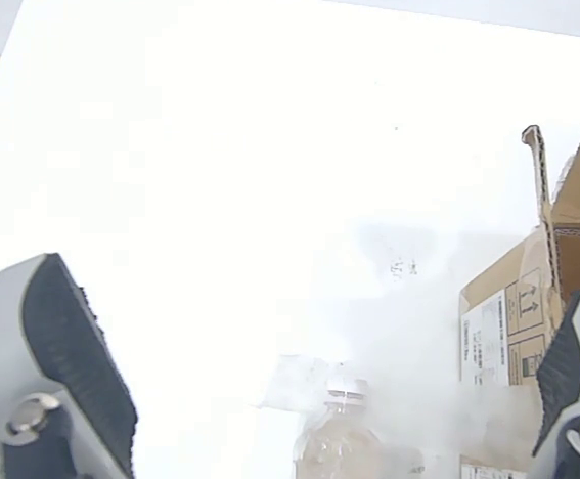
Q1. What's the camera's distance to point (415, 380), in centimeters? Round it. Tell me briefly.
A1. Looking through the camera, point (415, 380) is about 39cm away.

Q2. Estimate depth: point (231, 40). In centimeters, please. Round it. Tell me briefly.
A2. The camera sees point (231, 40) at a depth of 50cm.

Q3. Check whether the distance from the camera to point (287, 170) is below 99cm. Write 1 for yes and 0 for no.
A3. 1

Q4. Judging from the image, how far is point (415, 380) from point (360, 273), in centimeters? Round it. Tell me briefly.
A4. In the real scene, point (415, 380) and point (360, 273) are separated by 10cm, point to point.

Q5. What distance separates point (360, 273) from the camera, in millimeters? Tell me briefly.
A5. Along the camera's viewing axis, point (360, 273) is 423mm out.

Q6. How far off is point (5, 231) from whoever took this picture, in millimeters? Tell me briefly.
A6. Point (5, 231) lies at roughly 440mm from the camera.

